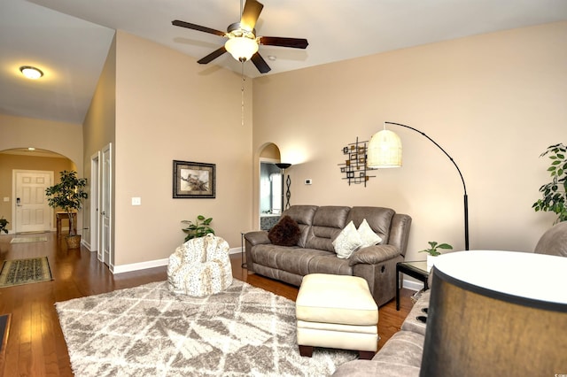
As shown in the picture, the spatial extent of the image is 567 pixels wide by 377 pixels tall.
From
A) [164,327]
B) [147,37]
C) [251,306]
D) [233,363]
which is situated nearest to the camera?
[233,363]

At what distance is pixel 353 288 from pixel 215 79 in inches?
190

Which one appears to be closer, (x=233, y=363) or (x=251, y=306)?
(x=233, y=363)

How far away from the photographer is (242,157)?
609 centimetres

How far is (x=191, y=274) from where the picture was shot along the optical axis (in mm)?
3424

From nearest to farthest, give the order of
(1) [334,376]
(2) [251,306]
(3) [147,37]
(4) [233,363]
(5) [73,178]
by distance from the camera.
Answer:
1. (1) [334,376]
2. (4) [233,363]
3. (2) [251,306]
4. (3) [147,37]
5. (5) [73,178]

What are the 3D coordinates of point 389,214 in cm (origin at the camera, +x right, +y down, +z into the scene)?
(137, 34, 378)

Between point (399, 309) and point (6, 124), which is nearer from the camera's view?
point (399, 309)

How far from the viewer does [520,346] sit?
0.32 metres

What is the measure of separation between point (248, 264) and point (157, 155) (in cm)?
235

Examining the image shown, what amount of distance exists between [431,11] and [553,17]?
45.2 inches

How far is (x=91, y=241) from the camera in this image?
6.09 m

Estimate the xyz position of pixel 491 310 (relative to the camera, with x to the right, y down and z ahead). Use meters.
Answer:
(0.24, 0.14, 0.34)

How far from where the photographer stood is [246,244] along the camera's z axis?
441 centimetres

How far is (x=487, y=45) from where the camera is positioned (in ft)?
11.0

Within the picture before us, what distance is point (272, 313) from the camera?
2900 millimetres

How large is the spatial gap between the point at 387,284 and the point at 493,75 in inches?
104

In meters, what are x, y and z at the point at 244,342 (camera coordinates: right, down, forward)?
(-0.31, 1.25, 2.38)

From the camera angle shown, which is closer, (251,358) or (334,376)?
(334,376)

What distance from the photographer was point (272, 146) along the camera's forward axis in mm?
6938

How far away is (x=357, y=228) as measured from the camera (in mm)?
3855

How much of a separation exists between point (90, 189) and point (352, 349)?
21.2ft

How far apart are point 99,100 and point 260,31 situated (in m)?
3.62
